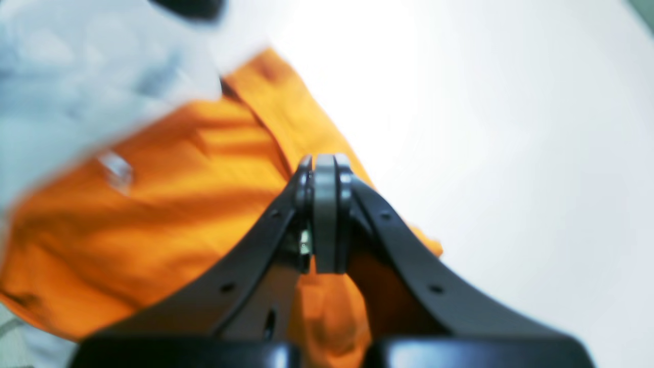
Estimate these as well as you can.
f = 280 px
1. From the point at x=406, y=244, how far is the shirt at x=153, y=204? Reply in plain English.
About 152 millimeters.
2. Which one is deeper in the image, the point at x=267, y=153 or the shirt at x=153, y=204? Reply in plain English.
That would be the point at x=267, y=153.
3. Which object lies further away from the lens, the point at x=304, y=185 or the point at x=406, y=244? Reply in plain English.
The point at x=304, y=185 is the more distant one.
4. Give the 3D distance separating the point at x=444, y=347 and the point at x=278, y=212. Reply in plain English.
Best guess: 61 millimeters.
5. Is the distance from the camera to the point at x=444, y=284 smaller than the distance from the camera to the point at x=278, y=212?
yes
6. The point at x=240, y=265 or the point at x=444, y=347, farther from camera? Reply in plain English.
The point at x=240, y=265 is the farther one.
